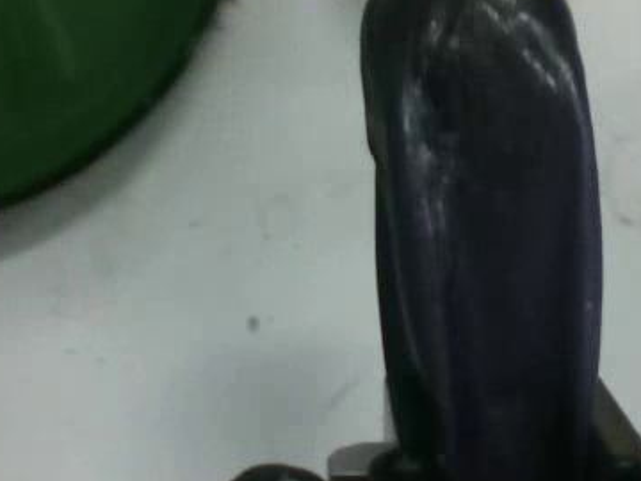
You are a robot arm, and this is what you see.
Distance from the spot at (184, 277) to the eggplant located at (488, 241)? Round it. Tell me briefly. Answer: Straight line: 9 in.
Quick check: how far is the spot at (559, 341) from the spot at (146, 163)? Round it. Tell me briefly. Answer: About 9 in.
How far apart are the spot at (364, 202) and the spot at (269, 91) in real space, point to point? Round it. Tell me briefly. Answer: 2 in or so.
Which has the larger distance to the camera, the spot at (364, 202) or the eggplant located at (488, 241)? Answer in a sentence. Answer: The spot at (364, 202) is the more distant one.
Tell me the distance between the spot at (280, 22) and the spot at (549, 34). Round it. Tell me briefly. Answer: ~9 in
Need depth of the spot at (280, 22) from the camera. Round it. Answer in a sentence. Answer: Its depth is about 14 in.
